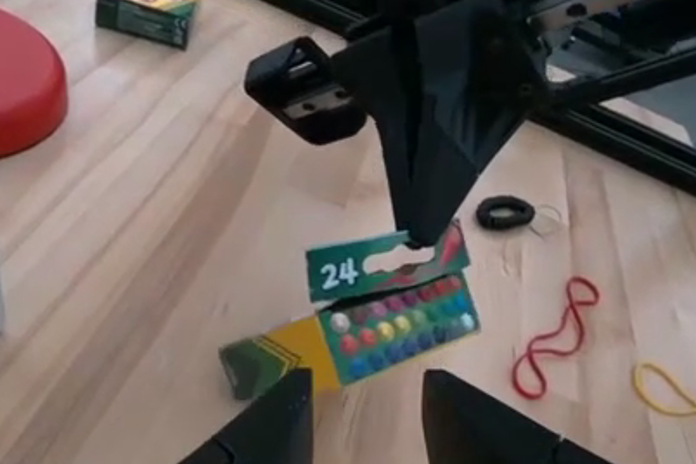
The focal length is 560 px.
Q: How far across, left or right, is the box at (151, 12) from the jaws? Answer in cm. Round it.
A: 15 centimetres left
Q: How far forward, along the gripper's axis, is the box at (151, 12) from the tips of the jaws? Answer in cm. Round it.
A: 40 centimetres
Q: In the wrist camera's image, what's the vertical gap between the box at (151, 12) and the gripper's pointing direction? Answer in cm. Round it.
A: 12 centimetres up
